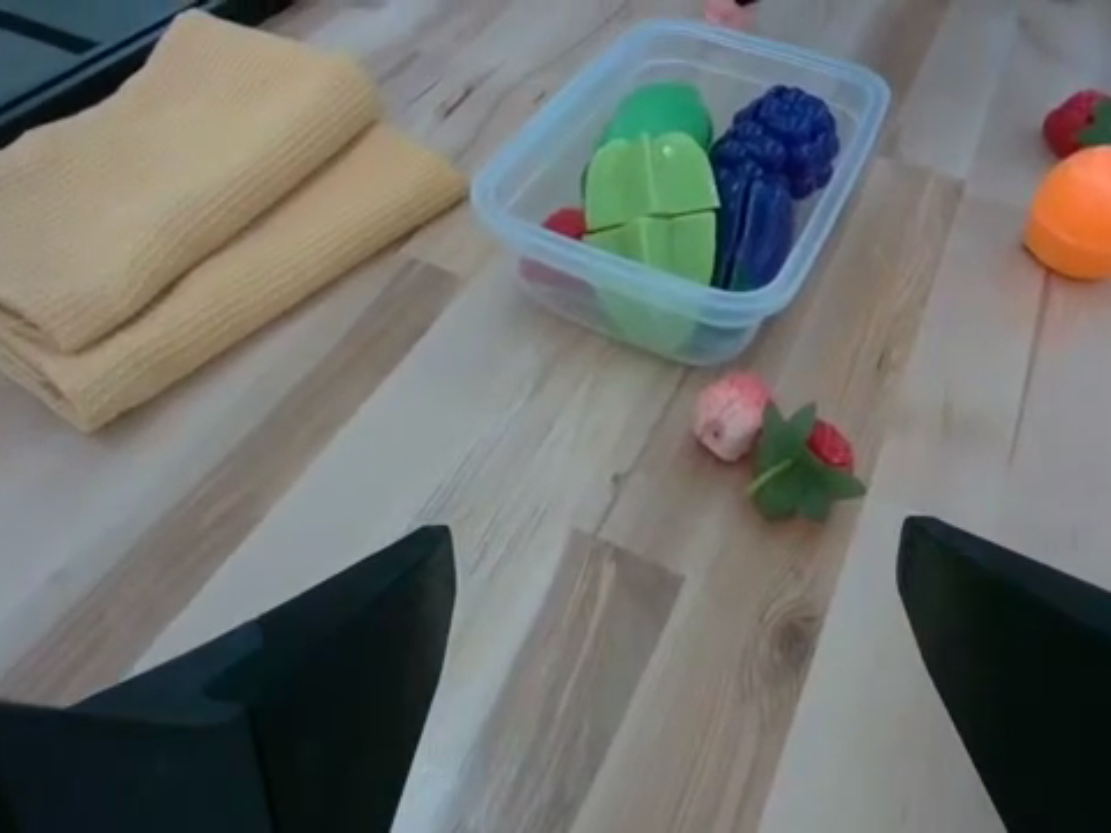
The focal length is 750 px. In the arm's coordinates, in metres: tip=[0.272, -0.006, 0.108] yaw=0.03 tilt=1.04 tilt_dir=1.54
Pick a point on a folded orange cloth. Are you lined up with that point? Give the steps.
Folded orange cloth: at (135, 197)
Where the gripper would land if lowered straight down: (606, 774)
Error right in the picture ~ -0.186 m
Error up in the picture ~ 0.199 m
Picture right, in the arm's axes = (cos(yaw), sin(yaw)) = (cos(0.03), sin(0.03)) = (1.000, 0.030)
Picture up, in the arm's axes = (-sin(yaw), cos(yaw)) = (-0.030, 1.000)
Move = error right * picture right + error up * picture up = -0.186 * (1.000, 0.030) + 0.199 * (-0.030, 1.000) = (-0.192, 0.193) m
Goal = tip + move = (0.272, -0.006) + (-0.192, 0.193) = (0.080, 0.187) m
Length of the move = sqrt((-0.192)**2 + 0.193**2) = 0.272 m
Lined up (within 0.02 m)? 0.272 >= 0.02, so no
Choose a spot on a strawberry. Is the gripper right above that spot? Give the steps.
Strawberry: at (778, 440)
Where the gripper would land if lowered straight down: (606, 774)
Error right in the picture ~ 0.052 m
Error up in the picture ~ 0.091 m
Picture right, in the arm's axes = (cos(yaw), sin(yaw)) = (cos(0.03), sin(0.03)) = (1.000, 0.030)
Picture up, in the arm's axes = (-sin(yaw), cos(yaw)) = (-0.030, 1.000)
Move = error right * picture right + error up * picture up = 0.052 * (1.000, 0.030) + 0.091 * (-0.030, 1.000) = (0.049, 0.093) m
Goal = tip + move = (0.272, -0.006) + (0.049, 0.093) = (0.321, 0.087) m
Length of the move = sqrt(0.049**2 + 0.093**2) = 0.105 m
Lined up (within 0.02 m)? 0.105 >= 0.02, so no
